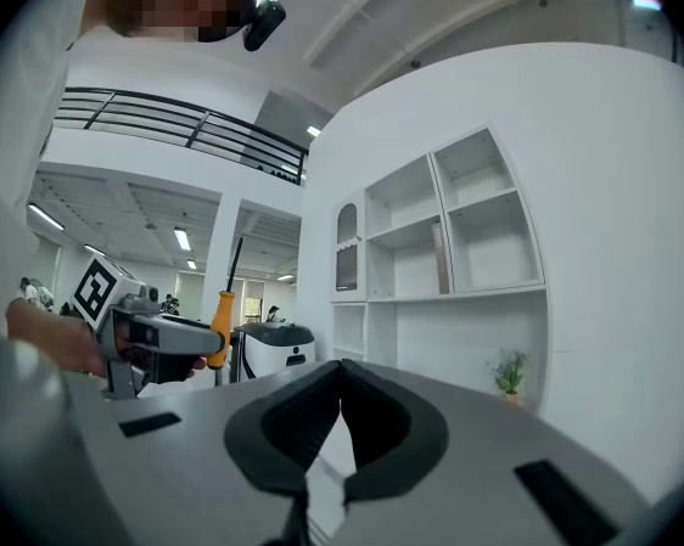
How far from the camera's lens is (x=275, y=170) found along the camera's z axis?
233.4 cm

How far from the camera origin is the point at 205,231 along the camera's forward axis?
9.564ft

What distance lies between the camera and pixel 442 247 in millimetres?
623

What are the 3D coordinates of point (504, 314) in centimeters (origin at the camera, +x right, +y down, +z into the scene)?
(65.7, 16.9, 59.1)

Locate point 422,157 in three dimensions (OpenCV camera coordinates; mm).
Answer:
(372, -531, 720)

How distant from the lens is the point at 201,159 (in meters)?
1.50

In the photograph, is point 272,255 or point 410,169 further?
point 272,255

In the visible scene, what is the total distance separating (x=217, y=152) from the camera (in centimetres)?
182.0

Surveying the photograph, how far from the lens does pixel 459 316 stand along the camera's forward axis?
29.10 inches

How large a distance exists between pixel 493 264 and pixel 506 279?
83 millimetres

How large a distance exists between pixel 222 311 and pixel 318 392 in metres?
0.17

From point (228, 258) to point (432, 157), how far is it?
1.82 metres

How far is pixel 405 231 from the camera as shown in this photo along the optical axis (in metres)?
0.82

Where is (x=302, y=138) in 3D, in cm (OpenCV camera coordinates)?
(-91.2, -311.0, 360.9)

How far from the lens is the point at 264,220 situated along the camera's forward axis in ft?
8.15

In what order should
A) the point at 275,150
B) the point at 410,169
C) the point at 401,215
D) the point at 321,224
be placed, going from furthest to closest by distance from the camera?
the point at 275,150 → the point at 321,224 → the point at 401,215 → the point at 410,169

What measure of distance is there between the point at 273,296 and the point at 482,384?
586.5cm

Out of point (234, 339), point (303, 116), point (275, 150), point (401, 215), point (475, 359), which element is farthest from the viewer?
point (303, 116)

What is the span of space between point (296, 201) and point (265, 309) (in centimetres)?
433.3

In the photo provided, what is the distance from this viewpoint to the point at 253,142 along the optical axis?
218.3 centimetres

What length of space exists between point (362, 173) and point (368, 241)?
78.3 centimetres

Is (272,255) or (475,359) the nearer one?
(475,359)

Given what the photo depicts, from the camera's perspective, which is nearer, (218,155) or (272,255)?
(218,155)
